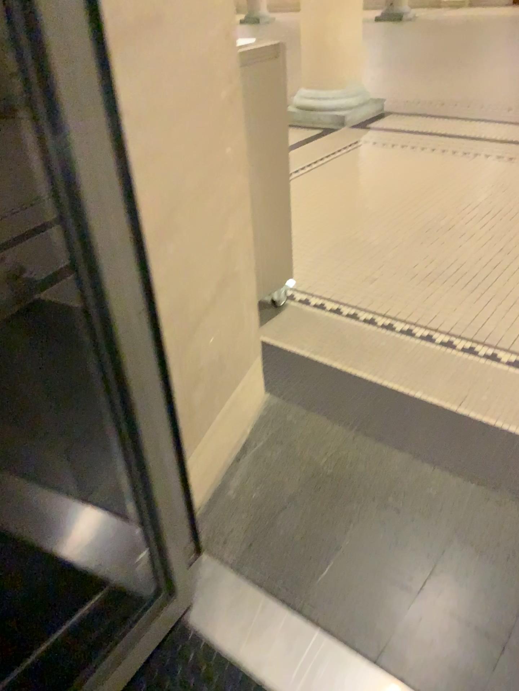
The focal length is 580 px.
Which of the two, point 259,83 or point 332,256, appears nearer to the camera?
point 259,83

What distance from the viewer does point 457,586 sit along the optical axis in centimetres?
132

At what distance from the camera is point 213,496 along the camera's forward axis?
160 cm

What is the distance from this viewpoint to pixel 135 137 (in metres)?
1.00

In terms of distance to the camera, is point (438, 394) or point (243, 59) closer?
point (243, 59)

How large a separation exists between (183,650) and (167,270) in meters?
0.83

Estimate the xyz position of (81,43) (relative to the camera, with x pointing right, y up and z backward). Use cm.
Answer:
(-23, 38, -73)

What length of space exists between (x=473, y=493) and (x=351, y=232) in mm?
1848

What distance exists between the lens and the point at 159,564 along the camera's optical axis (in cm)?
119

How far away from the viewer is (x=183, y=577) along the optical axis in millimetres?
1290

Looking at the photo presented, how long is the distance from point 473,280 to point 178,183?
5.63 feet

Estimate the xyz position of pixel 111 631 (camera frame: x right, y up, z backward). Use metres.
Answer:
(-0.33, -0.67, -1.31)

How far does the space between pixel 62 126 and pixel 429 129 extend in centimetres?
481

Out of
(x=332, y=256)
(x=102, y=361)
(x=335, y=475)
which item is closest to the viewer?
(x=102, y=361)

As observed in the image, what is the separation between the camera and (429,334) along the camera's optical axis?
2232 millimetres

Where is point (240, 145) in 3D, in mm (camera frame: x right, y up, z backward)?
(-46, 495, -1479)

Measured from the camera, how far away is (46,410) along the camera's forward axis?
988 mm

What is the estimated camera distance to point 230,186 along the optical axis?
4.74ft

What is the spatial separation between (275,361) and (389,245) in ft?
3.83

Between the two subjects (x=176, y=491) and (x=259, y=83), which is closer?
(x=176, y=491)

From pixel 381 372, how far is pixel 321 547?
30.5 inches

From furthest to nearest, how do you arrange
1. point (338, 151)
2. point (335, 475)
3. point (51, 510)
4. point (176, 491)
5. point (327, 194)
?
point (338, 151), point (327, 194), point (335, 475), point (176, 491), point (51, 510)

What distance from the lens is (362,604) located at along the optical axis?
1301 millimetres
